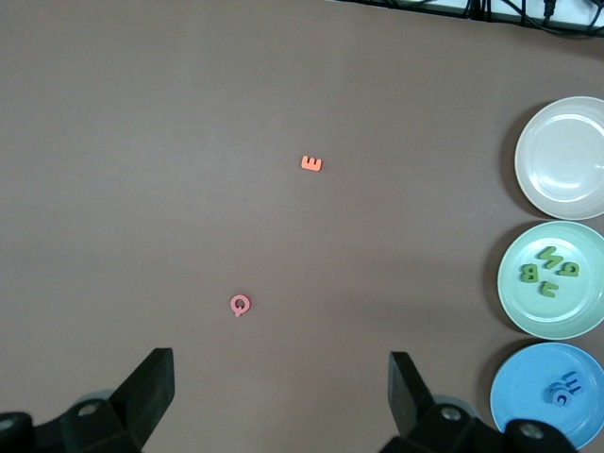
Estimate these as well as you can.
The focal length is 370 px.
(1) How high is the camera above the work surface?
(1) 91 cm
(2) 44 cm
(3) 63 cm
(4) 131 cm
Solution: (3) 63 cm
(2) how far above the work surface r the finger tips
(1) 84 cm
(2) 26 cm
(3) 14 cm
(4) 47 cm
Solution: (4) 47 cm
